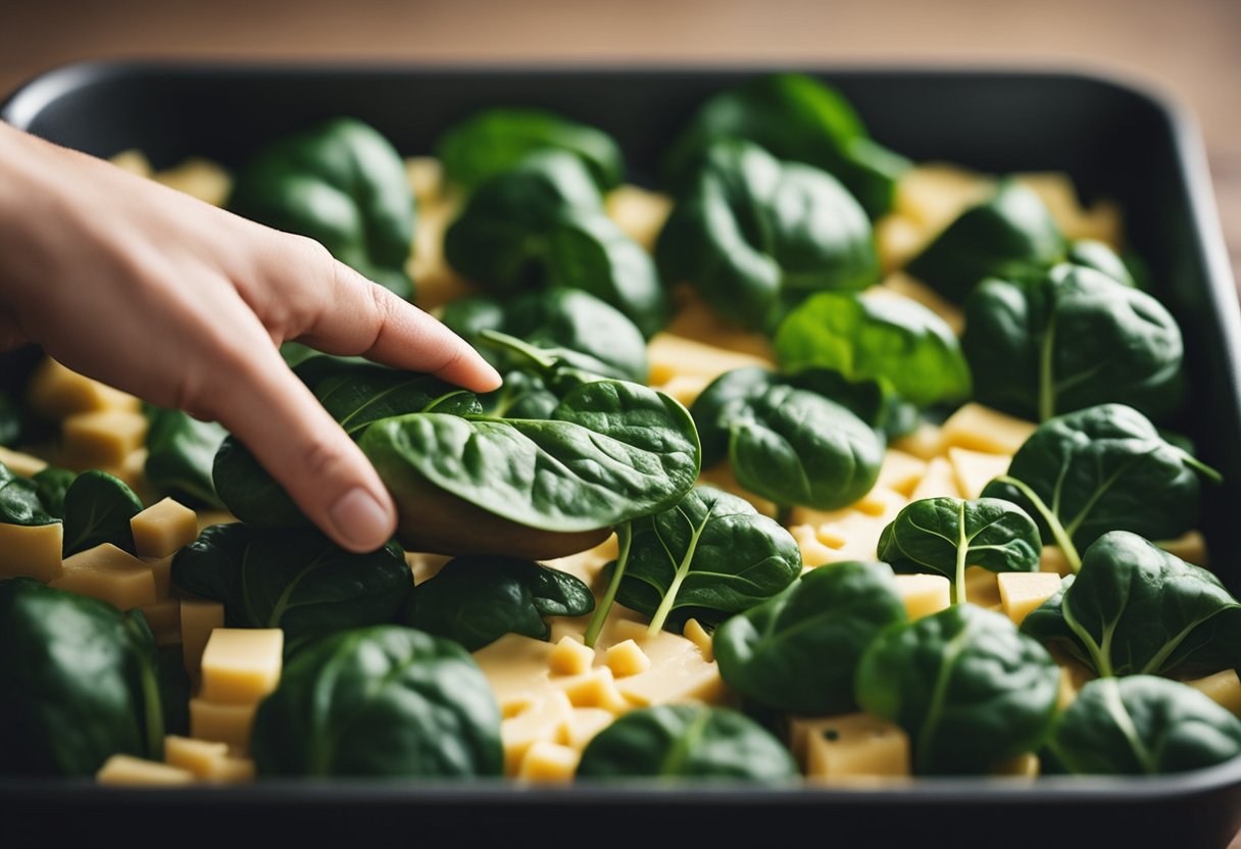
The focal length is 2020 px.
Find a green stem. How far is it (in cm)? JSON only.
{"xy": [612, 586], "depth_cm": 40.7}
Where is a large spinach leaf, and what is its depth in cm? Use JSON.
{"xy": [792, 136], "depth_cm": 54.6}
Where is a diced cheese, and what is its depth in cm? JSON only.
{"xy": [109, 578], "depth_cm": 40.2}
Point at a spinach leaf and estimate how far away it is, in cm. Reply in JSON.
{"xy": [536, 471], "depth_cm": 38.4}
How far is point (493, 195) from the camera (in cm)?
50.6
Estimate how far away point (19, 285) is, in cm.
37.5
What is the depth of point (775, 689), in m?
0.377
